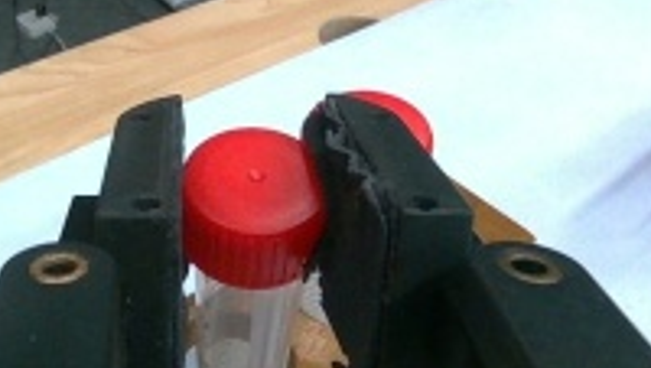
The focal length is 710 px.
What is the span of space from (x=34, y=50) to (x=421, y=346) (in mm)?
1434

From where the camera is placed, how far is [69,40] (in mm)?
1386

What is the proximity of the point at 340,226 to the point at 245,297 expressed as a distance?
1.6 centimetres

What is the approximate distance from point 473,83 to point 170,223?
0.316m

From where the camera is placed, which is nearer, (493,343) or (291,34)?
(493,343)

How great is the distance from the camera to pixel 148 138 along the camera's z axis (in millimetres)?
87

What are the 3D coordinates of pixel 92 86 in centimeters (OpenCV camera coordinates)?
(-12.2, -5.1, 35.6)

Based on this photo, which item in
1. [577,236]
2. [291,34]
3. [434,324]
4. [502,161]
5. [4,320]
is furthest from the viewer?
[291,34]

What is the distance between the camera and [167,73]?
373 mm

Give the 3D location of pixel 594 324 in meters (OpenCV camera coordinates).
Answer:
(0.023, 0.012, 0.068)

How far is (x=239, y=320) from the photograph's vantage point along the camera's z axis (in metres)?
0.094

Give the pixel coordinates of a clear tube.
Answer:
[245,307]

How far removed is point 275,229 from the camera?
0.081 metres

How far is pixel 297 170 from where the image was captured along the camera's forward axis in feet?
0.287

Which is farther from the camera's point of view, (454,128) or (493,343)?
(454,128)

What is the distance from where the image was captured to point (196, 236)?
0.083m

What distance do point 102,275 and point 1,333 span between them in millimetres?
11

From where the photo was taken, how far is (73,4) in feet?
4.898
